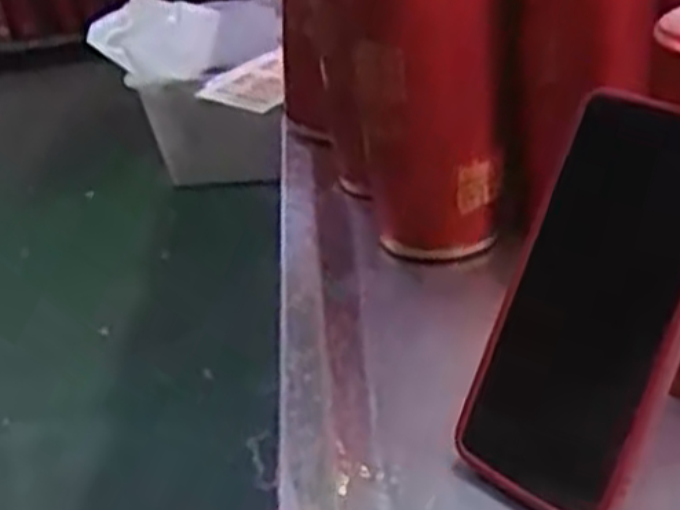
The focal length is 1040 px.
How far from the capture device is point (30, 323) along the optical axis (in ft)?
6.723

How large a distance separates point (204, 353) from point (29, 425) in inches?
17.19

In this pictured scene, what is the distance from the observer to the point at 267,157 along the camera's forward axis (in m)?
1.873

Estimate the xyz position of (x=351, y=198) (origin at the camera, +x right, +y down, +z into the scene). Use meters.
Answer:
(0.008, -0.038, 0.696)

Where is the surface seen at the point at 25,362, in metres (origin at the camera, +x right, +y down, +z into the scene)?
(-0.597, 0.204, 2.025)

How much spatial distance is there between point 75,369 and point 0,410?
0.187 m

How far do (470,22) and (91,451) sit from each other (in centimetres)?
149.4

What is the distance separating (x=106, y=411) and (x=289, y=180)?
125.9 centimetres

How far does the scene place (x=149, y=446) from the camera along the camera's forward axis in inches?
70.56

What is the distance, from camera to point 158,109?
2340 mm

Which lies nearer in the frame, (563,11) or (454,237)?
(563,11)

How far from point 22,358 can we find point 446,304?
1.618 meters

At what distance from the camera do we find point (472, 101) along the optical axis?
56.4 cm

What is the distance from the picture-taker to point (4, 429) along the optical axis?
6.558ft

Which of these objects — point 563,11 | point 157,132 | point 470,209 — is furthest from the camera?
point 157,132

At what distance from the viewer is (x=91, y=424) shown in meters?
1.894

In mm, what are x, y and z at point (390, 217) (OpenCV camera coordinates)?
(30, -22, 613)

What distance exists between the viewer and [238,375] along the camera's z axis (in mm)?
1677

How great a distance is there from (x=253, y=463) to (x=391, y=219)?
37.34 inches

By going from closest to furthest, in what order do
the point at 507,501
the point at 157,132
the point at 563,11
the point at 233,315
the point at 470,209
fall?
the point at 507,501 < the point at 563,11 < the point at 470,209 < the point at 233,315 < the point at 157,132

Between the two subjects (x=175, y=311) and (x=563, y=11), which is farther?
(x=175, y=311)

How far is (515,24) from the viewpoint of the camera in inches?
21.62
